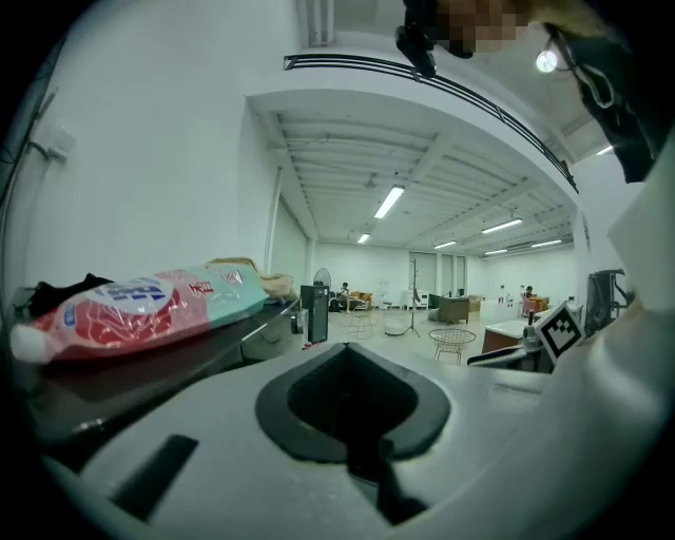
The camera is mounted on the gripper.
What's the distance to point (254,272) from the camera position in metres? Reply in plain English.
Point (254,272) is at a depth of 0.23m.
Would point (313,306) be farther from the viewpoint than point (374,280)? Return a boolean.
false
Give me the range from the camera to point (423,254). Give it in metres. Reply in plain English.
Relative to the camera, point (423,254) sits at a depth of 5.49m.
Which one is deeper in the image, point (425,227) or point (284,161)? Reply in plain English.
Of the two, point (284,161) and point (425,227), the farther is point (425,227).
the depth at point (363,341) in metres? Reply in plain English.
The camera's distance to point (363,341) comes out to 2.83m.
